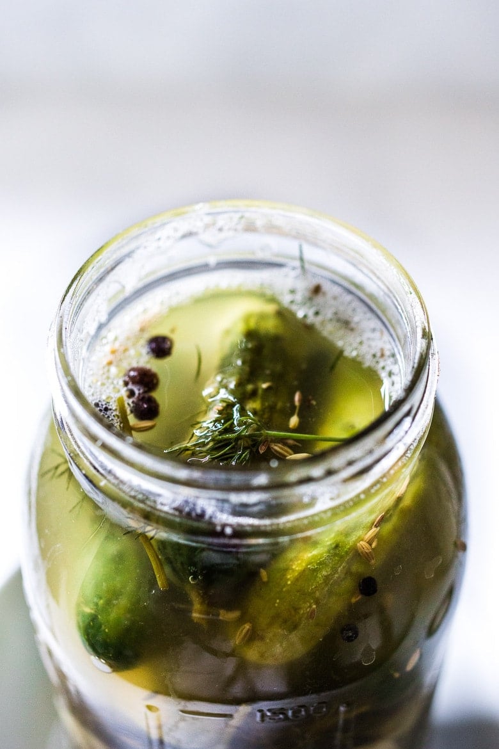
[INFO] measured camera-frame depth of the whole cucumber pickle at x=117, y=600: 28 centimetres.
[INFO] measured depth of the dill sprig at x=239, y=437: 29 centimetres.
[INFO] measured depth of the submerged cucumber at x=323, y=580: 28 centimetres.
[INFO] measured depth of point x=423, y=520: 30 centimetres.
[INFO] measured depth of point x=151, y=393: 32 centimetres.
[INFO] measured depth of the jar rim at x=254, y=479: 26 centimetres.
